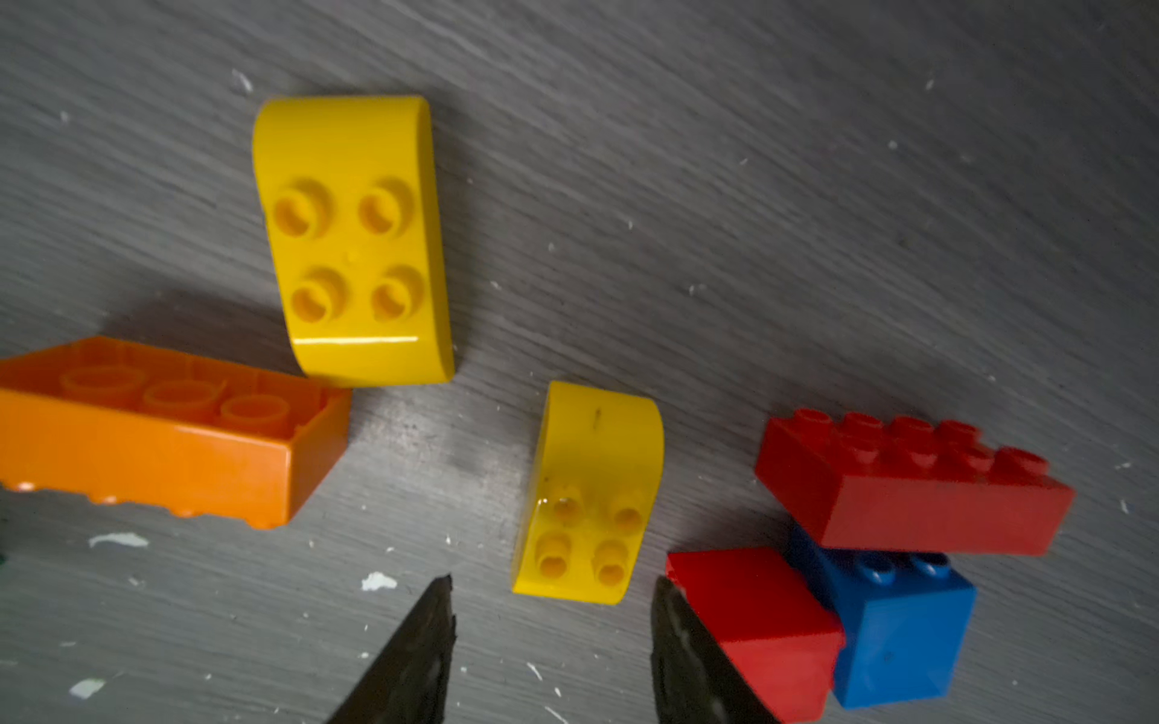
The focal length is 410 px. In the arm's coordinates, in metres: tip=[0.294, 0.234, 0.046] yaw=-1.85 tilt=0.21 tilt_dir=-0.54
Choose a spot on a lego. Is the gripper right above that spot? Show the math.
Lego: at (590, 496)
Spot straight below the gripper: (559, 555)
Gap right in the picture: about 0.008 m
Gap up in the picture: about 0.016 m
Picture right, in the arm's axes = (cos(yaw), sin(yaw)) = (cos(-1.85), sin(-1.85)) = (-0.276, -0.961)
Picture up, in the arm's axes = (-sin(yaw), cos(yaw)) = (0.961, -0.276)
Move = gap right * picture right + gap up * picture up = 0.008 * (-0.276, -0.961) + 0.016 * (0.961, -0.276) = (0.013, -0.012) m
Goal = tip + move = (0.294, 0.234) + (0.013, -0.012) = (0.307, 0.222) m
Length of the move = sqrt(0.013^2 + (-0.012)^2) = 0.018 m
Lined up (within 0.02 m)? 0.018 < 0.02, so yes
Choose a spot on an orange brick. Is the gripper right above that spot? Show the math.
Orange brick: at (143, 432)
Spot straight below the gripper: (559, 555)
Gap right in the picture: about -0.084 m
Gap up in the picture: about 0.040 m
Picture right, in the arm's axes = (cos(yaw), sin(yaw)) = (cos(-1.85), sin(-1.85)) = (-0.276, -0.961)
Picture up, in the arm's axes = (-sin(yaw), cos(yaw)) = (0.961, -0.276)
Move = gap right * picture right + gap up * picture up = -0.084 * (-0.276, -0.961) + 0.040 * (0.961, -0.276) = (0.062, 0.070) m
Goal = tip + move = (0.294, 0.234) + (0.062, 0.070) = (0.356, 0.304) m
Length of the move = sqrt(0.062^2 + 0.070^2) = 0.094 m
Lined up (within 0.02 m)? 0.094 >= 0.02, so no
